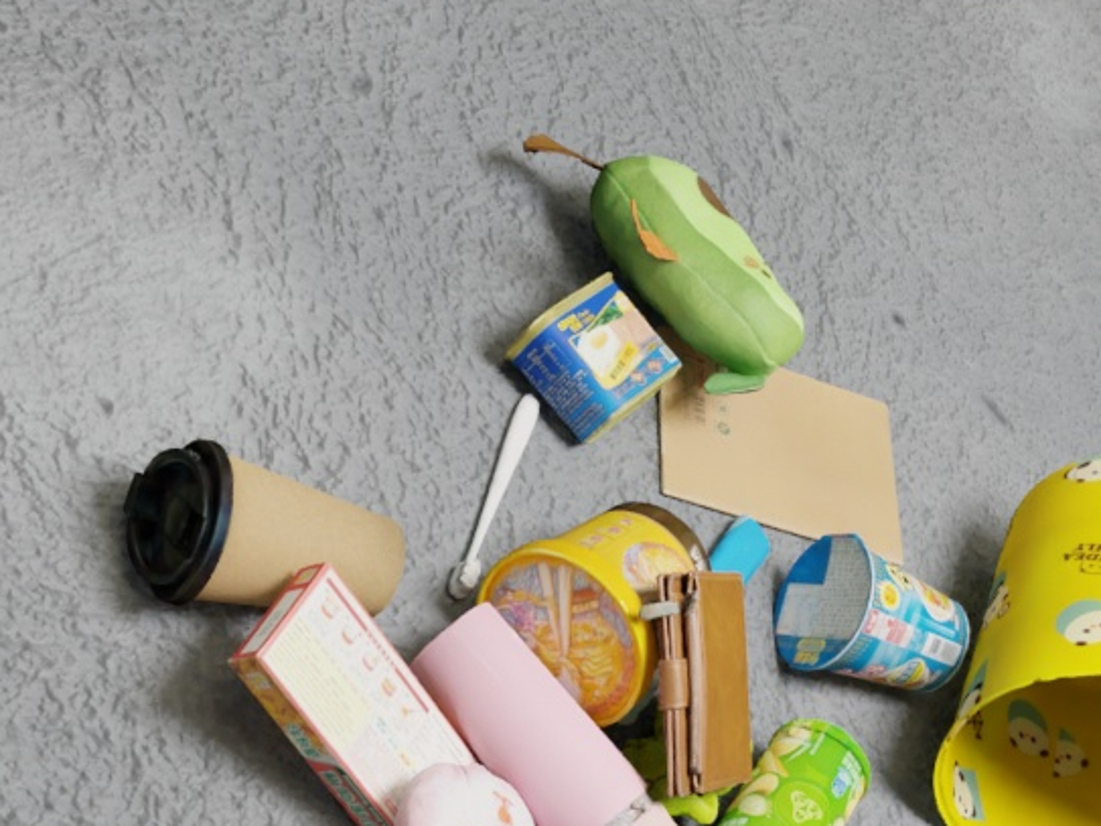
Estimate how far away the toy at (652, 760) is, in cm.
117.3
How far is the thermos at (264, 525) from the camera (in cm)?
104.8
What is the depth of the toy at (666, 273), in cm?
132.1
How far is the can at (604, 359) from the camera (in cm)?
126.6
